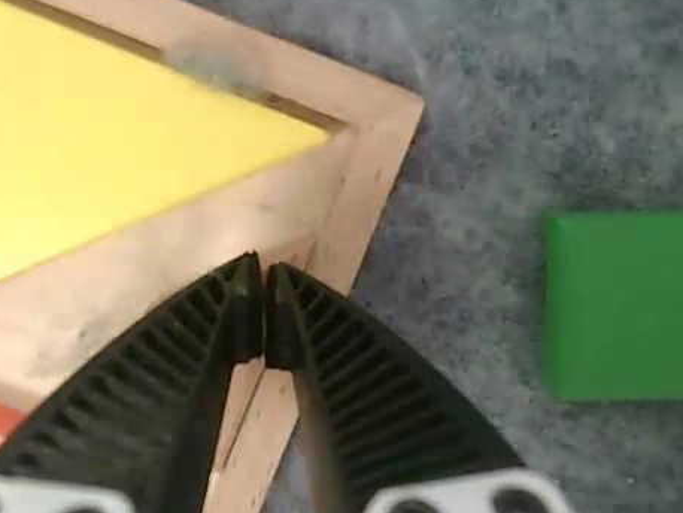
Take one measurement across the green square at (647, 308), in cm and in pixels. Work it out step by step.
Actual size ~ 3.5 cm
Endpoints: (647, 212), (647, 398)
Apparent size = 398 - 212 = 186 px
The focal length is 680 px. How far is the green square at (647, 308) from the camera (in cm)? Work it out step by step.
Depth = focal length * actual size / apparent size = 680 * 3.5 / 186 = 12.8 cm
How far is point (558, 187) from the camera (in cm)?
13.0
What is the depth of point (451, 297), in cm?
13.4
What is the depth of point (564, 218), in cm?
12.4
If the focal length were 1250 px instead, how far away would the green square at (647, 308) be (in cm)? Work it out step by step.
Depth = focal length * actual size / apparent size = 1250 * 3.5 / 186 = 23.5 cm
